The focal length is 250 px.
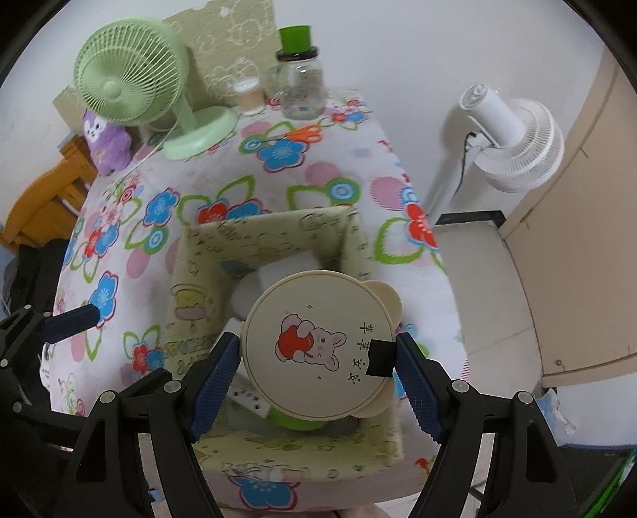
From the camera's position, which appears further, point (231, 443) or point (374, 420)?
point (231, 443)

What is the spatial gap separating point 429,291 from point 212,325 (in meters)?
0.23

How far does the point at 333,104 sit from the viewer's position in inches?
16.41

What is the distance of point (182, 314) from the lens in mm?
171

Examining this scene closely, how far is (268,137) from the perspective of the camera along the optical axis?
0.38 metres

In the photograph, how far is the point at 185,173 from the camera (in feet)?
1.20

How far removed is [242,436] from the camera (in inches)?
7.05

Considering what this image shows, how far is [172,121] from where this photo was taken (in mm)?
437

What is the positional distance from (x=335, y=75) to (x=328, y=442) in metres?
0.64

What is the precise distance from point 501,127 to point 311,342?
0.60 meters

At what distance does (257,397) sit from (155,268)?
0.765ft

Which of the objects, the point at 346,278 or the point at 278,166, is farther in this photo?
the point at 278,166

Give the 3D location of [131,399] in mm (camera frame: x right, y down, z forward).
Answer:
(-68, 47, 62)

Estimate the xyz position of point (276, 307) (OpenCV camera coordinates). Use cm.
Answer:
(-1.9, 1.7, 11.4)

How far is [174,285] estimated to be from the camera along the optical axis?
171mm

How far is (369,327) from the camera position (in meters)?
0.11

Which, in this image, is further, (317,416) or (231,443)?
(231,443)
